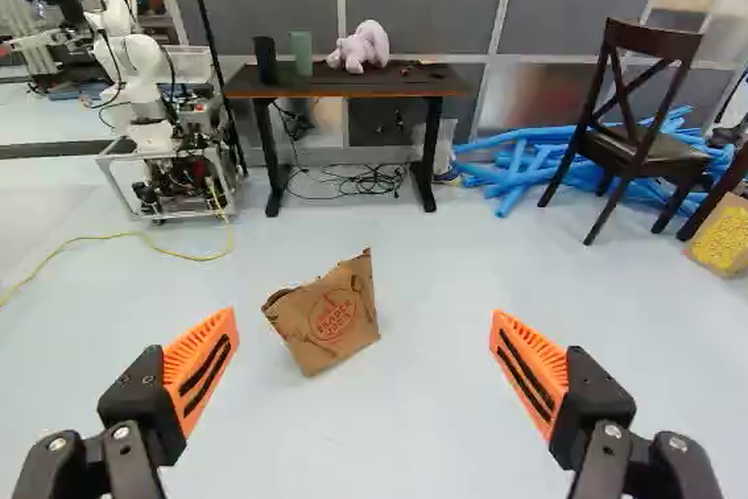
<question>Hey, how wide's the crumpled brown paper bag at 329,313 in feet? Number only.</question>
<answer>1.1</answer>
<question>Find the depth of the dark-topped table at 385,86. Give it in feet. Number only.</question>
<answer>4.6</answer>
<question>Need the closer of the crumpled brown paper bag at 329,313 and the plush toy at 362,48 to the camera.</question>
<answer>crumpled brown paper bag</answer>
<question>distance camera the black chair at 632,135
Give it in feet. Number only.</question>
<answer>4.3</answer>
